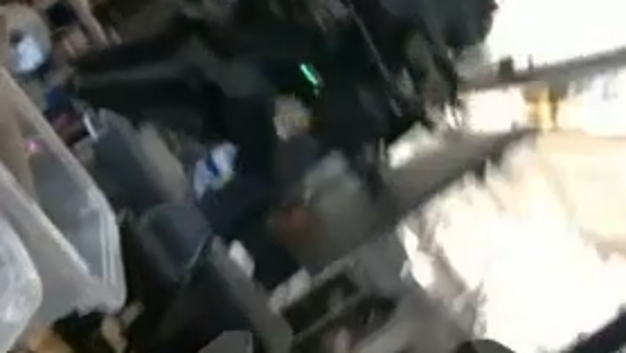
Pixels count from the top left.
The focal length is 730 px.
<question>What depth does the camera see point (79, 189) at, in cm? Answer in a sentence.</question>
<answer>Along the camera's viewing axis, point (79, 189) is 45.1cm out.</answer>
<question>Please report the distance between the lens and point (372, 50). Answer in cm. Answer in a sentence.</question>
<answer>Point (372, 50) appears at a camera distance of 42.4cm.</answer>
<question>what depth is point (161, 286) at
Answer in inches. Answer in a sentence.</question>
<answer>Along the camera's viewing axis, point (161, 286) is 24.4in out.</answer>
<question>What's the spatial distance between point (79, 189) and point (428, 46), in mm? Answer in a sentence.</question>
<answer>The direct distance between point (79, 189) and point (428, 46) works out to 228mm.</answer>
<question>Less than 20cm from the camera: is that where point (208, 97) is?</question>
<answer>No.</answer>
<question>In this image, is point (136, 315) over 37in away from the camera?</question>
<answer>No.</answer>
